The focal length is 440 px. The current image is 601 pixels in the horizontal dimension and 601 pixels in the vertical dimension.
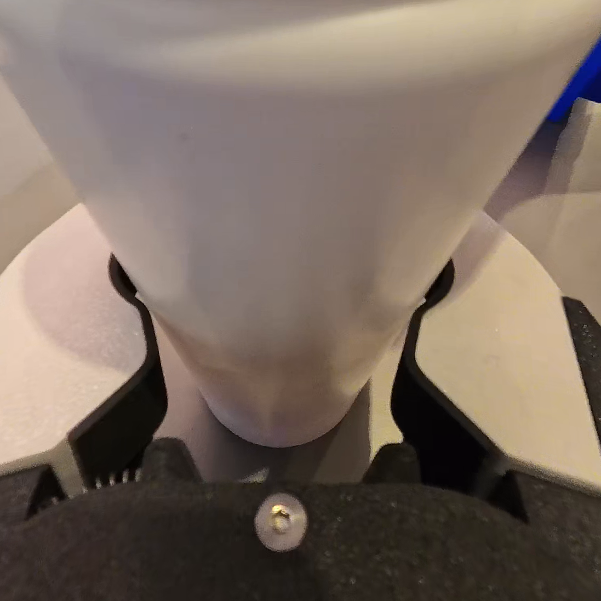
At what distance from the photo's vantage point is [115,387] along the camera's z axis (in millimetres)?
71

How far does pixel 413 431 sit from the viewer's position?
3.16 inches

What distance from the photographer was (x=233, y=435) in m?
0.194

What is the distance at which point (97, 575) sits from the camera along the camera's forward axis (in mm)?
51

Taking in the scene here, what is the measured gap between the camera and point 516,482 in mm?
66

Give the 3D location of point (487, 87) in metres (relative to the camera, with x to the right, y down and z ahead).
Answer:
(0.017, -0.020, 0.037)

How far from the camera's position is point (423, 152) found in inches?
1.70

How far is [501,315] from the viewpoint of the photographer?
86 millimetres

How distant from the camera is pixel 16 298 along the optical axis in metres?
0.083

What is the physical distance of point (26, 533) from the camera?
2.10 inches
